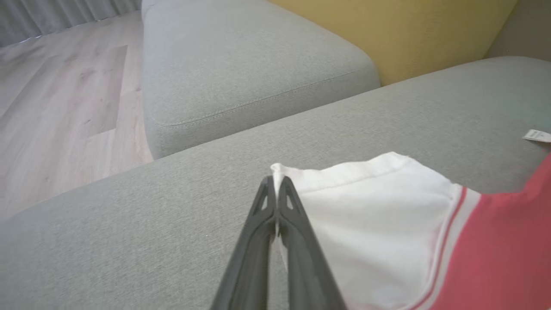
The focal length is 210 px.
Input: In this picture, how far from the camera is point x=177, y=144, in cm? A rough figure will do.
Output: approximately 40 cm
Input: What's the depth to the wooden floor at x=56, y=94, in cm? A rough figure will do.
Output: approximately 123 cm
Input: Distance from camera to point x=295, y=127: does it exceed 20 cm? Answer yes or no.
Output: yes
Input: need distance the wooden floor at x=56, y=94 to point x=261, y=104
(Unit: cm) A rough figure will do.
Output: approximately 158 cm
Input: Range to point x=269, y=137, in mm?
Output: approximately 288 mm
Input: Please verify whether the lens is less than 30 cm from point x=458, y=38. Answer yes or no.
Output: no
